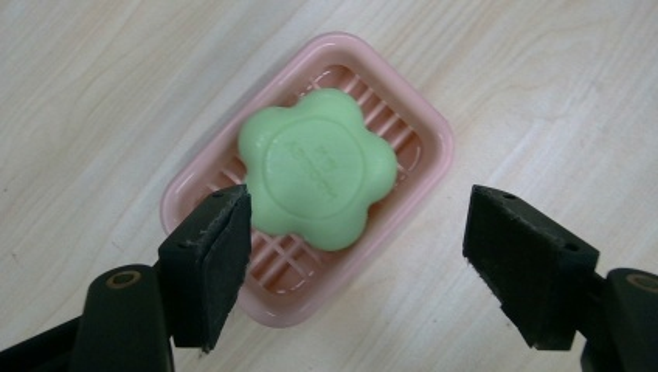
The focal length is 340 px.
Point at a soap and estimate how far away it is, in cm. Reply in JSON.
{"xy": [315, 168], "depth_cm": 12.7}
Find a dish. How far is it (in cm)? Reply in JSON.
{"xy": [422, 135], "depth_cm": 15.5}
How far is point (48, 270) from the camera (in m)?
0.177
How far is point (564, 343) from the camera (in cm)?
7.1
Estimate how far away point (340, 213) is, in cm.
12.8
